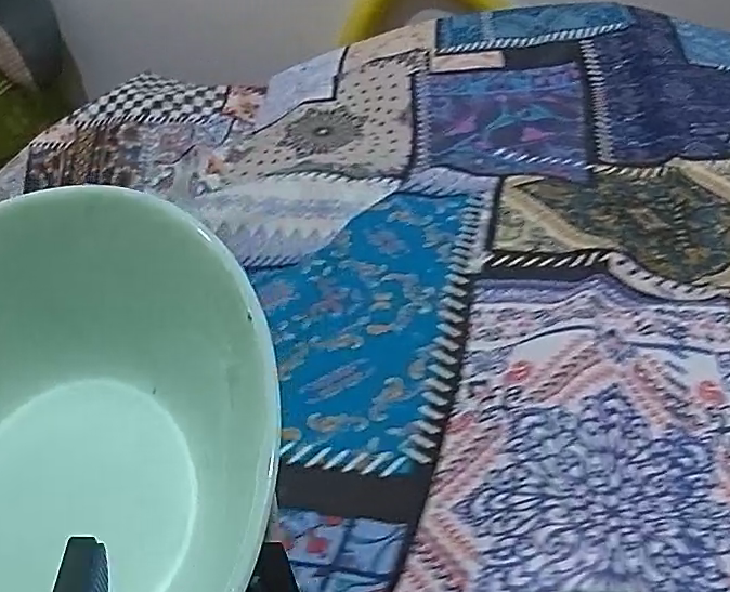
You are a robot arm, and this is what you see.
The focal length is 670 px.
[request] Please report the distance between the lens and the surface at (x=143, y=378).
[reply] ~0.154 metres
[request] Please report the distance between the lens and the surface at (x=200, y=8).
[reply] ~1.506 metres
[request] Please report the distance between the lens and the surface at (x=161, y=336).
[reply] ~0.150 metres
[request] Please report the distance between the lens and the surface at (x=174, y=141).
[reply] ~0.914 metres
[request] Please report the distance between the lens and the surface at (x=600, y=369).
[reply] ~0.323 metres
